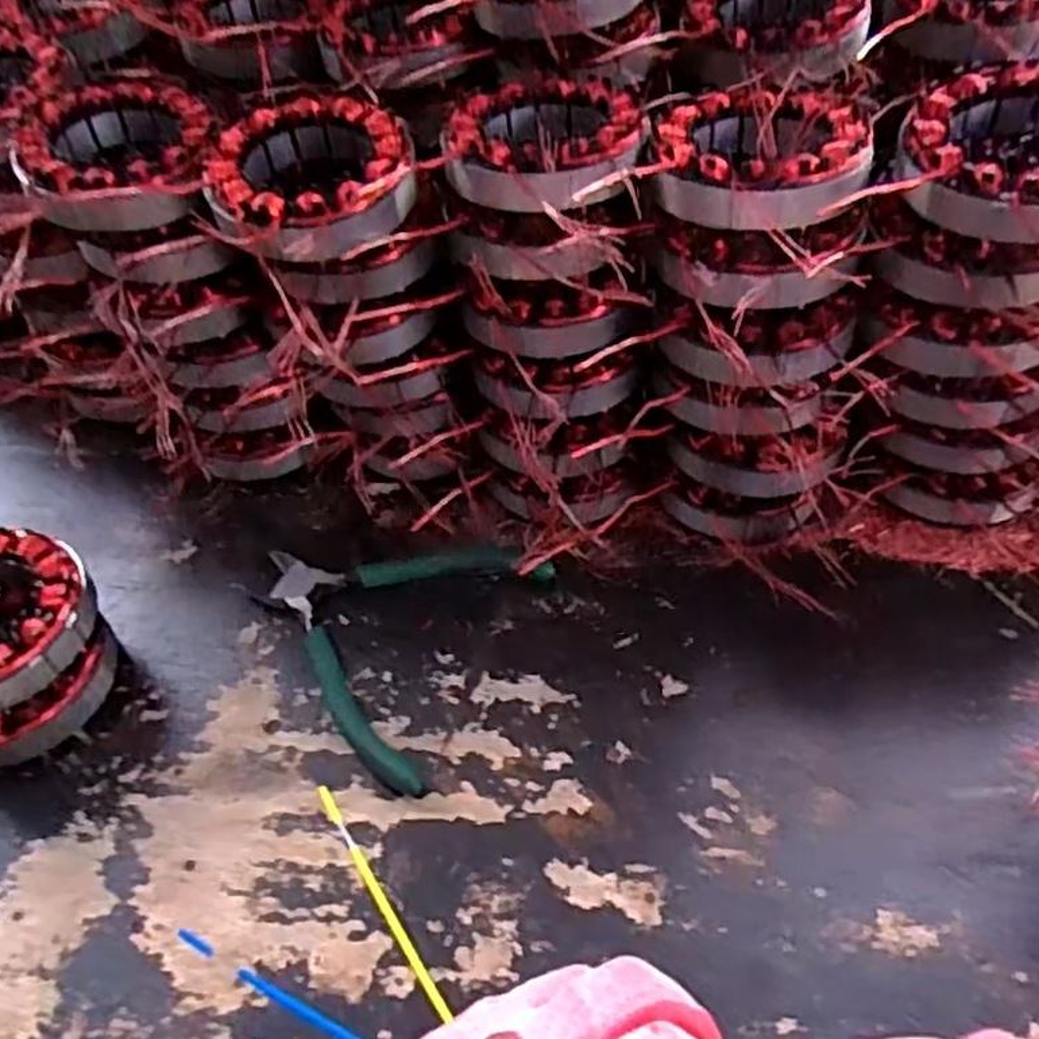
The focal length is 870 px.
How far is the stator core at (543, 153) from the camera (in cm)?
37.3
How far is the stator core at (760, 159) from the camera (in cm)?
35.3
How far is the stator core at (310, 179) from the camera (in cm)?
37.0
